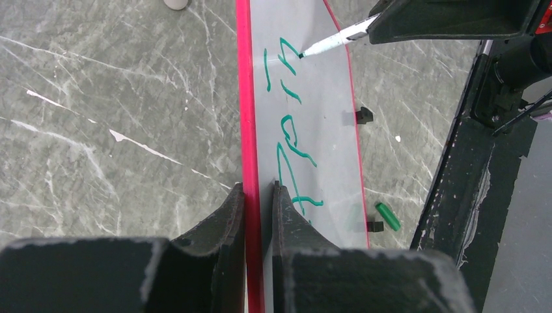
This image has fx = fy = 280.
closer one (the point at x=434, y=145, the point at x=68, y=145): the point at x=68, y=145
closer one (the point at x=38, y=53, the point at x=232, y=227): the point at x=232, y=227
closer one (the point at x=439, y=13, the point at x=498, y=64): the point at x=439, y=13
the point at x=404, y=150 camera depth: 41.1 cm
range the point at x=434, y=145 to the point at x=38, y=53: 55.9 cm
